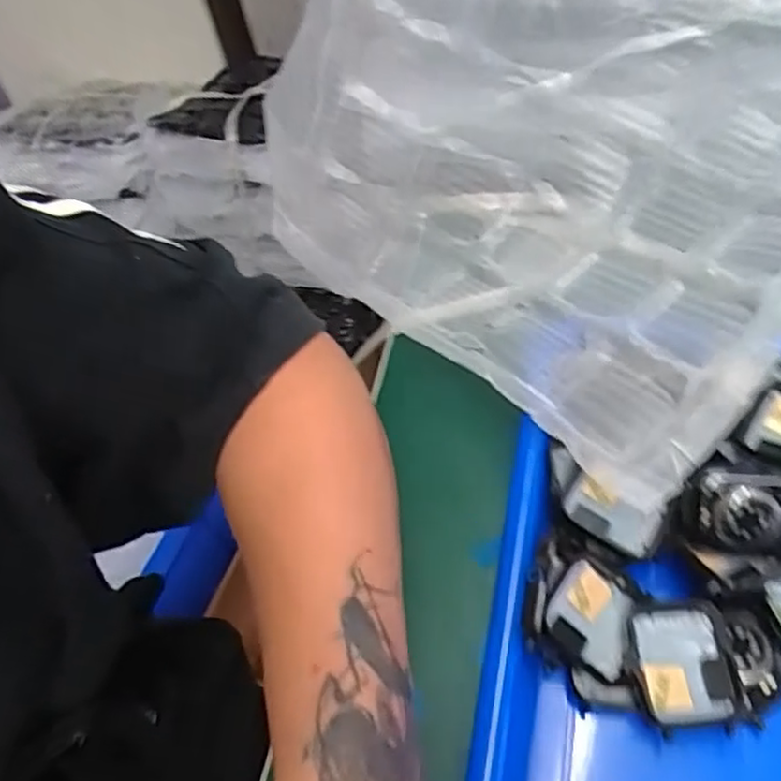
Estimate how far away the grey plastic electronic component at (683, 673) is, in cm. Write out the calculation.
Edge pixels: (683, 604), (683, 726)
True span ~ 4.5 cm
Span in the image = 726 - 604 = 122 px
Focal length ~ 700 px
Depth = focal length * true span / span in the image = 700 * 4.5 / 122 = 25.8 cm
